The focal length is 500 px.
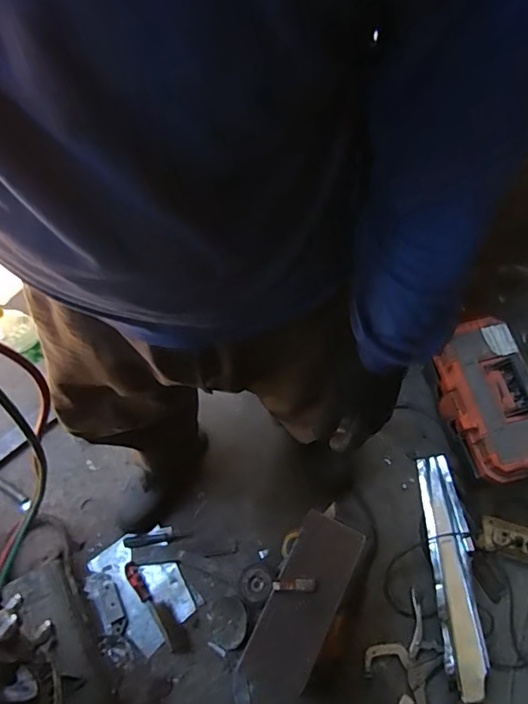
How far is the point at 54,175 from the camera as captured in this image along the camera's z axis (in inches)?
10.47

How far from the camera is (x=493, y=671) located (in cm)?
104.1

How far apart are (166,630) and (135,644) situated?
73mm

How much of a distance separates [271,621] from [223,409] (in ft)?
1.889

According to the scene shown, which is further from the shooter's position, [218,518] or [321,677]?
[218,518]

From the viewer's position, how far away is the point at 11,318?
121.6 centimetres

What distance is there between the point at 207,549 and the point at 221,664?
250mm

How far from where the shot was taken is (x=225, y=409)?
135.2 centimetres

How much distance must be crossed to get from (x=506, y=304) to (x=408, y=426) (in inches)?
19.97

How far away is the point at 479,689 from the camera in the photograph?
976 mm

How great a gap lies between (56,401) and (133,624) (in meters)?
0.672

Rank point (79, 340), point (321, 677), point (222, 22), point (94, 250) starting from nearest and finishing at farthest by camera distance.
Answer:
point (222, 22) → point (94, 250) → point (79, 340) → point (321, 677)

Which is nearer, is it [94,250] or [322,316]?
[94,250]

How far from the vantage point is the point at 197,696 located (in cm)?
107.5

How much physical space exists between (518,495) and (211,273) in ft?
3.917

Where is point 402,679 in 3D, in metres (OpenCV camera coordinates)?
(0.304, 0.722, 1.055)

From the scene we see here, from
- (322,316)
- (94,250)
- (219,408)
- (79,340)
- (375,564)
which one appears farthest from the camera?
(219,408)

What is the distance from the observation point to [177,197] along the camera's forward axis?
28.4 cm

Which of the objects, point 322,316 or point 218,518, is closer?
point 322,316

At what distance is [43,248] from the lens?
32.4 cm

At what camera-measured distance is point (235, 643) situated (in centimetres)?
111.0

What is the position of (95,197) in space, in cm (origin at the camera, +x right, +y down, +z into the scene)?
(-8.9, -8.1, 27.8)

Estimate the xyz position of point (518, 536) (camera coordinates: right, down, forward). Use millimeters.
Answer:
(599, 434, 1134)
